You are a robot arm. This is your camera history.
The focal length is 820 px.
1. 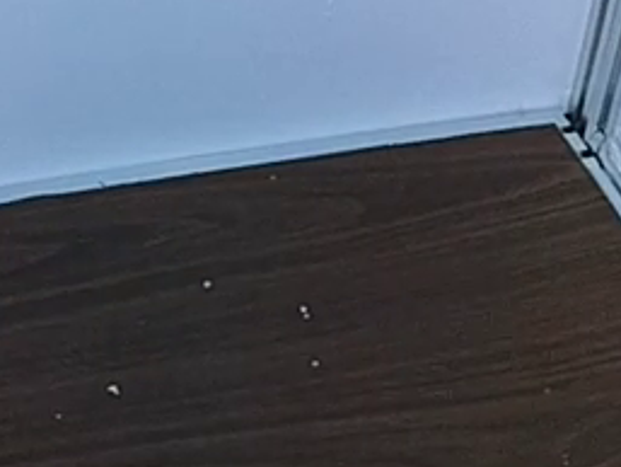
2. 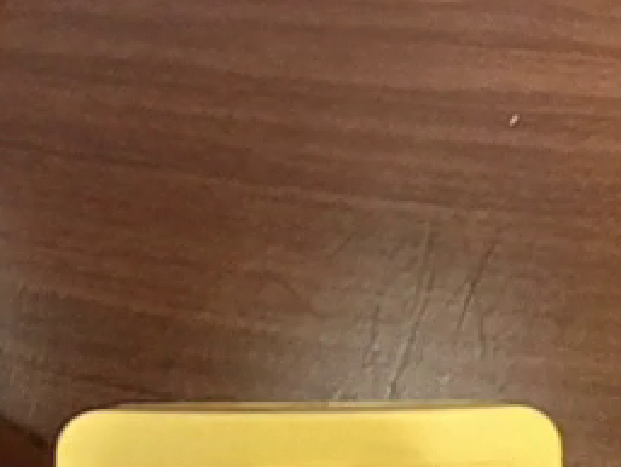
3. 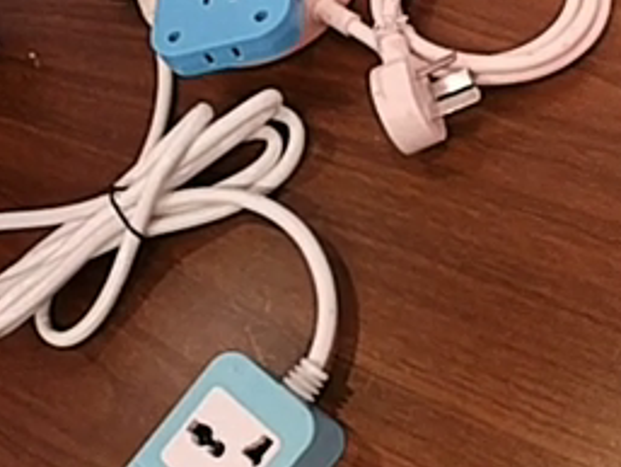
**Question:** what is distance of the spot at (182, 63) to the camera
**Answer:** It's 34.0 cm away.

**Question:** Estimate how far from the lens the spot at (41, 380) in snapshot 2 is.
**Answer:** That's 24.8 cm.

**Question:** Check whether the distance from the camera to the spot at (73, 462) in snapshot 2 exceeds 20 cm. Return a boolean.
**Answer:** false

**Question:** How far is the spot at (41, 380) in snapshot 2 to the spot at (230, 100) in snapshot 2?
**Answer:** About 11.2 cm apart.

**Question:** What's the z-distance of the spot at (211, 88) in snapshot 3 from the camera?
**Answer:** It's 38.0 cm away.

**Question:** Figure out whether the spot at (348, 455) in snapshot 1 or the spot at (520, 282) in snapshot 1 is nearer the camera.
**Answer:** The spot at (348, 455) in snapshot 1 is closer to the camera.

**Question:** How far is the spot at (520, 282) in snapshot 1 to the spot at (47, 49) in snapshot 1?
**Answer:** I'd say 32.0 cm.

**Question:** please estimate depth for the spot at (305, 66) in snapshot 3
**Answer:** Close to 36.6 cm.

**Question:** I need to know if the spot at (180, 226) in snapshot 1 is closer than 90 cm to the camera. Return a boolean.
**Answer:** true

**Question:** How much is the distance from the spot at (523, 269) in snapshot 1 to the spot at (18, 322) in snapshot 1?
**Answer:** Just about 29.7 cm.

